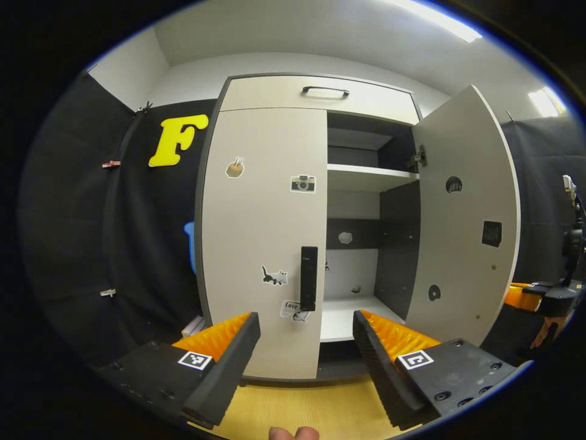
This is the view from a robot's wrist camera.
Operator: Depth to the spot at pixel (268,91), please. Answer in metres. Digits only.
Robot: 0.395
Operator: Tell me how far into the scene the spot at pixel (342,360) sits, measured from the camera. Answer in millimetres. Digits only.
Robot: 502
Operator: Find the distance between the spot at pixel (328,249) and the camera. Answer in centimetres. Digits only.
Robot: 70.7
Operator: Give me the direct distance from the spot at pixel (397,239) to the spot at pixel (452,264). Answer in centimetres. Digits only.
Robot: 27.6
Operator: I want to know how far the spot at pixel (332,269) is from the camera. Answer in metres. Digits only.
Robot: 0.713
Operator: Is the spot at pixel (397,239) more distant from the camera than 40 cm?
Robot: yep
